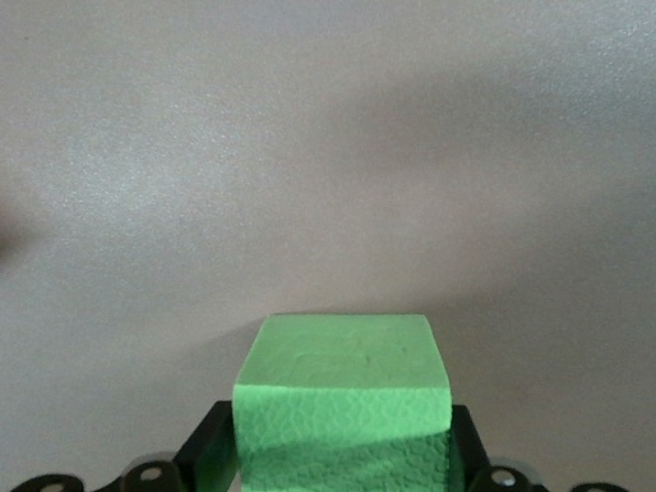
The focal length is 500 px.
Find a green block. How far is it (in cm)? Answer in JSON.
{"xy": [343, 407], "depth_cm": 13.3}
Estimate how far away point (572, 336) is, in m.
0.19
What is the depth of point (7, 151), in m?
0.18
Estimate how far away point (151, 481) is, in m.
0.11
